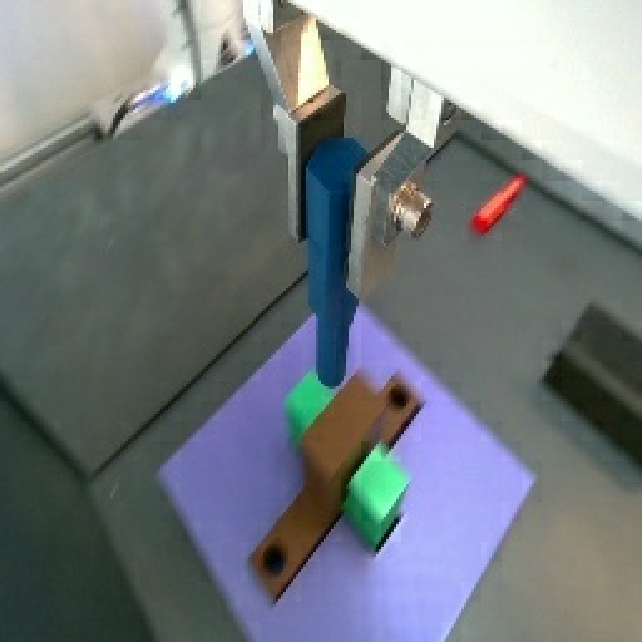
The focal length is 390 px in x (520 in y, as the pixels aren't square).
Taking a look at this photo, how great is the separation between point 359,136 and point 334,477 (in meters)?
0.399

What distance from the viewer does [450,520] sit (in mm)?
316

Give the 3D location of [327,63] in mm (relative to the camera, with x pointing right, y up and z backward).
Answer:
(18, 258, -516)

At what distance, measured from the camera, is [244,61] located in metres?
0.463

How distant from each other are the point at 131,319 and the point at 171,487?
149mm

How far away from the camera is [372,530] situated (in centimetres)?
28.4

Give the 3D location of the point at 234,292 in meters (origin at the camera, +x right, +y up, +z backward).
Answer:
(-0.093, 0.028, -0.466)

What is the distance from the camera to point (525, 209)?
22.27 inches

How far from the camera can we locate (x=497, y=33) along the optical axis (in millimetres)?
63

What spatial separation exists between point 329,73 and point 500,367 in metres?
0.352

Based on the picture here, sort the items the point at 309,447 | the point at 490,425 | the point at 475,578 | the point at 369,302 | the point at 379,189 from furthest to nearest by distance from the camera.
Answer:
the point at 369,302, the point at 490,425, the point at 475,578, the point at 309,447, the point at 379,189

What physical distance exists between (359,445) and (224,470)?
135 millimetres

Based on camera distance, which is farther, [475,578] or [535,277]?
[535,277]

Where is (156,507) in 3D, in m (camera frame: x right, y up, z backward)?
(-0.154, -0.136, -0.384)

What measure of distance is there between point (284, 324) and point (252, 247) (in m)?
0.081

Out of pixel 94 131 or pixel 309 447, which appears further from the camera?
pixel 94 131

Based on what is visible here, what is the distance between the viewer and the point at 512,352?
453 millimetres

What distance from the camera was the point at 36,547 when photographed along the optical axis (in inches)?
11.19

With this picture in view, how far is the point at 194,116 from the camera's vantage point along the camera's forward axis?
1.426ft

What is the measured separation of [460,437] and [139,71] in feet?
2.758

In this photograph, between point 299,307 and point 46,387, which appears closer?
point 46,387

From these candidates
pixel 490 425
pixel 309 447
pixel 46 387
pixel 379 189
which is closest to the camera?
pixel 379 189

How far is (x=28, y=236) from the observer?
1.193ft
